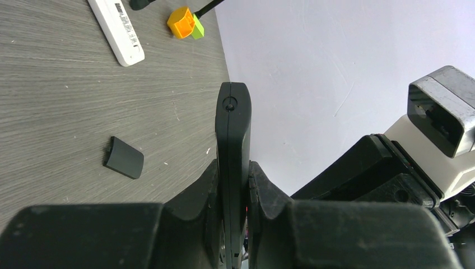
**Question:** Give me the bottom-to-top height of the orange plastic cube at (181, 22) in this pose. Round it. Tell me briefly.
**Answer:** It's 4 cm tall.

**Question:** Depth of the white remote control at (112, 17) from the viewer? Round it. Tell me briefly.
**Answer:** 30 cm or so.

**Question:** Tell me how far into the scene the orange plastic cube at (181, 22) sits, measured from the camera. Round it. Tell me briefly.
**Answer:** 45 cm from the camera.

